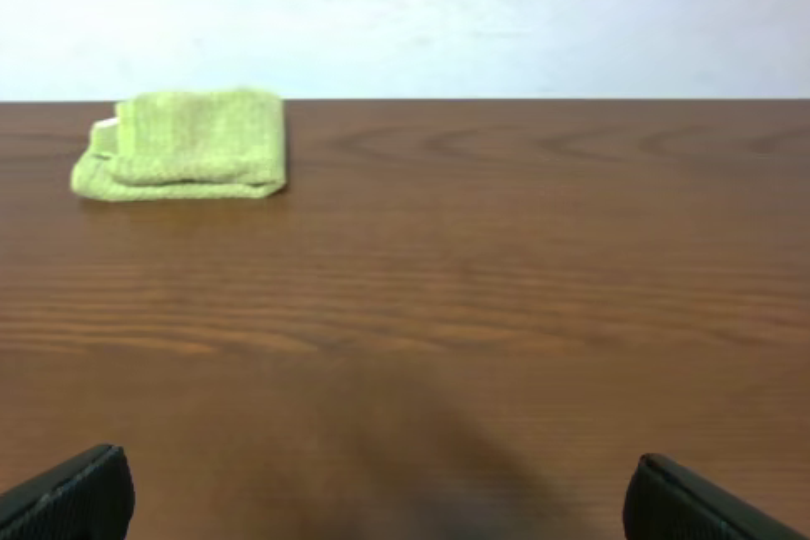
Measured along its longest side, the cloth is about 16cm.
In camera coordinates, the cloth has a depth of 45cm.
